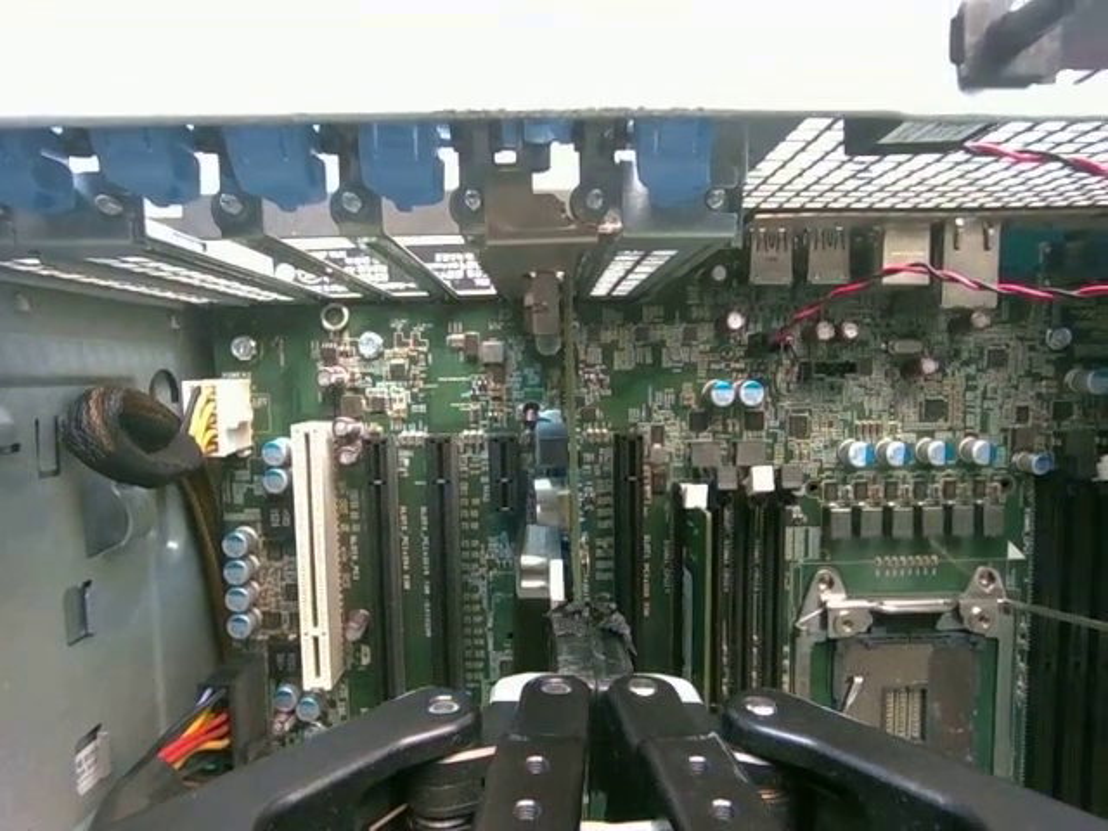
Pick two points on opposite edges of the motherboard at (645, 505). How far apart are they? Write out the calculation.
Physical size ≈ 27.4 cm
Endpoints: (223, 485), (1032, 525)
Size in pixels = √((1032 - 223)² + (525 - 485)²) = 810 px
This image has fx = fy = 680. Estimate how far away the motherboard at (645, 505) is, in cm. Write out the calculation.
Distance from the camera = focal length × physical size / size in pixels = 680 × 27.4 / 810 = 23.0 cm
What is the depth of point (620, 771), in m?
0.101
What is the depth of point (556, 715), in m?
0.100
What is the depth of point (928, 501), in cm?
22.9
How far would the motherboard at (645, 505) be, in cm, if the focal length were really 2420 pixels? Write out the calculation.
Distance from the camera = focal length × physical size / size in pixels = 2420 × 27.4 / 810 = 81.9 cm
